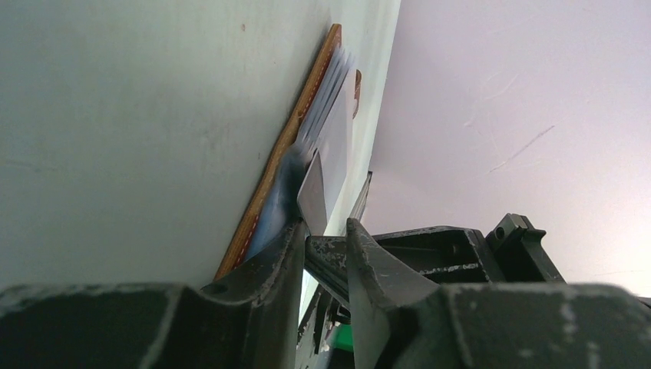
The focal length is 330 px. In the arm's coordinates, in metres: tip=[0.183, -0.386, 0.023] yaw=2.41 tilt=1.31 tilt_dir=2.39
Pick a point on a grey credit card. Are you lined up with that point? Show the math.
Grey credit card: pixel (310, 186)
Where the gripper would land if lowered straight down: (286, 216)
Gap right in the image: about 0.013 m
Gap up in the image: about 0.009 m
Image right, in the arm's axes = (cos(yaw), sin(yaw)) = (cos(2.41), sin(2.41)) = (-0.744, 0.668)
Image up, in the arm's axes = (-sin(yaw), cos(yaw)) = (-0.668, -0.744)
Move = gap right * image right + gap up * image up = 0.013 * (-0.744, 0.668) + 0.009 * (-0.668, -0.744) = (-0.016, 0.002) m
Target = tip + move = (0.183, -0.386) + (-0.016, 0.002) = (0.167, -0.384) m
Length of the move = sqrt((-0.016)^2 + 0.002^2) = 0.016 m
Lined up (within 0.02 m)? 0.016 < 0.02, so yes
